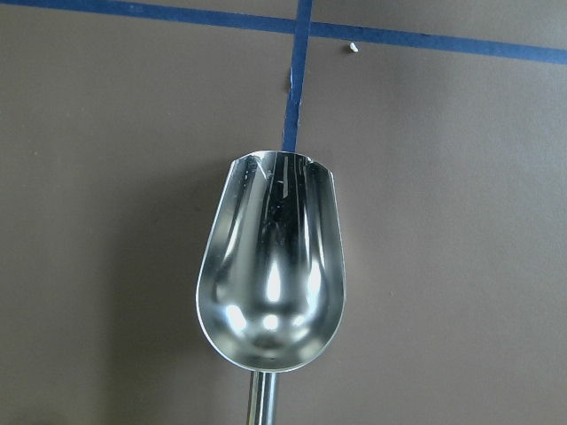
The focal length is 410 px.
<question>How far is the spot at (508, 377) located from the spot at (448, 413), in centimeters?</question>
<answer>5.3</answer>
<question>What's the depth of the spot at (290, 349) in this frame, in centimeters?</question>
<answer>27.4</answer>
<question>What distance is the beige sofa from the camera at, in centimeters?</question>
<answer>not in frame</answer>
<question>Tell me the distance from the viewpoint to the empty metal scoop. In centimeters, please.</question>
<answer>27.4</answer>
